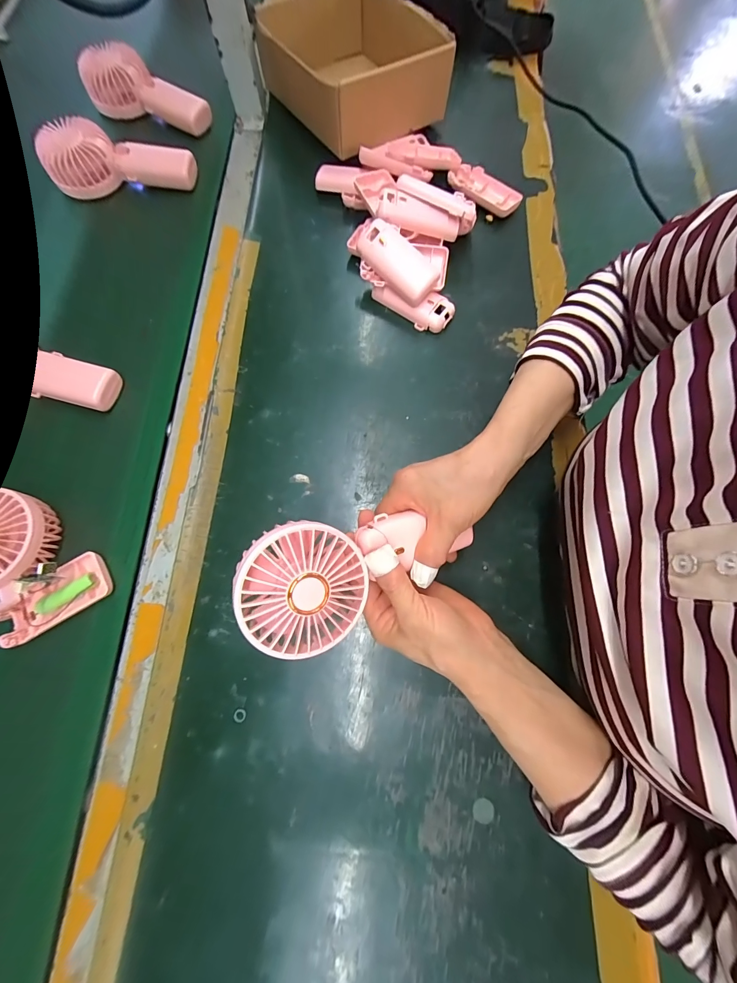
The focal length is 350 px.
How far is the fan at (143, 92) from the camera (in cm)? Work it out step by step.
Endpoints: (81, 51), (200, 136)
Real size ≈ 20.1 cm
Size in the image = √((200 - 81)² + (136 - 51)²) = 146 px
Depth = focal length · real size / size in the image = 350 · 20.1 / 146 = 48.2 cm
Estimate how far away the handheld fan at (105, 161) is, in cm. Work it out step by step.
Endpoints: (34, 138), (195, 187)
Real size ≈ 21.2 cm
Size in the image = √((195 - 34)² + (187 - 138)²) = 168 px
Depth = focal length · real size / size in the image = 350 · 21.2 / 168 = 44.2 cm
